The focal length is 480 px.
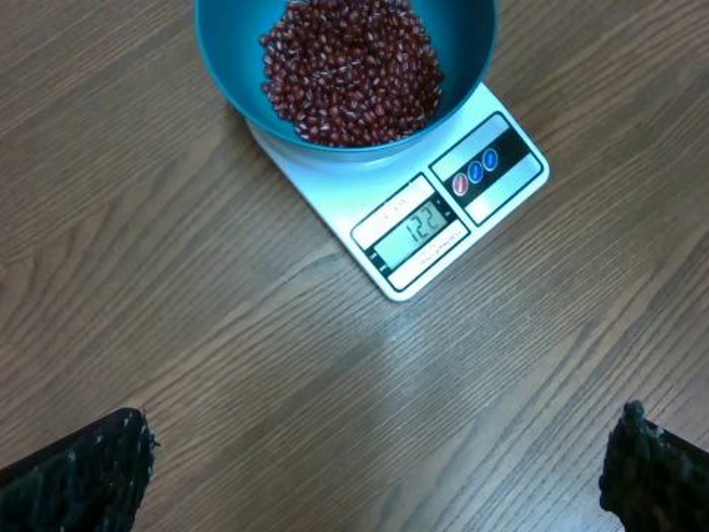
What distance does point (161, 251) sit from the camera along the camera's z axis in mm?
354

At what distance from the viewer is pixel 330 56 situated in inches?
12.36

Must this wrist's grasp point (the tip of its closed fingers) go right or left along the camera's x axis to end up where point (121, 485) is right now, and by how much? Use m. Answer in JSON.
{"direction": "left", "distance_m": 0.047}

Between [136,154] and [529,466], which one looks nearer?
[529,466]

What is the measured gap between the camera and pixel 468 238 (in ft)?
1.10

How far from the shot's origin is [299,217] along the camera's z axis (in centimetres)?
35.5

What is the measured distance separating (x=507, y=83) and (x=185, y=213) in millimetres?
263

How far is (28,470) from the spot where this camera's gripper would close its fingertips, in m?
0.06

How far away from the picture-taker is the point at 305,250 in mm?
351

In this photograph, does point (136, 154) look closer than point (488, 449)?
No

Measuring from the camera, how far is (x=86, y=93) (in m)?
0.37

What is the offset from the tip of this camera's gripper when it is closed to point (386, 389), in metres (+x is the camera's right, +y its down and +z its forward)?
(0.017, 0.052, 0.241)

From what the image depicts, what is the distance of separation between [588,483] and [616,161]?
9.39 inches

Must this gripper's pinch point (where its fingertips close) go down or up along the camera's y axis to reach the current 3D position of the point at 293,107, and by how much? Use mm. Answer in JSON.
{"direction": "up", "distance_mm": 137}

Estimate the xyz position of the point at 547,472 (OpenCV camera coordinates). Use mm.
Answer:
(135, 144, 325)

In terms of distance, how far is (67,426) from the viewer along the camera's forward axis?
0.34 metres

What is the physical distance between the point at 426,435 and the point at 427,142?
205 mm

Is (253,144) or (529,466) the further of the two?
(253,144)

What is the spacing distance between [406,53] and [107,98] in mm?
228

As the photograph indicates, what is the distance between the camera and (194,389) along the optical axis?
339 millimetres

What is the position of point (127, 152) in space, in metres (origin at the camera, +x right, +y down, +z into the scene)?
(-0.167, -0.084, 0.366)

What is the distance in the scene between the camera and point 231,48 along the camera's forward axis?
29.7 centimetres

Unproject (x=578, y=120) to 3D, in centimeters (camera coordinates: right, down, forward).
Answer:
(17.4, -11.3, 36.1)

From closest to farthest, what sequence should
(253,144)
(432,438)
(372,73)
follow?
(372,73) < (432,438) < (253,144)

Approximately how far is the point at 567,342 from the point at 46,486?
1.095 ft

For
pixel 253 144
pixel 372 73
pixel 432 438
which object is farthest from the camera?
pixel 253 144

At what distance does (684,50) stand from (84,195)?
478mm
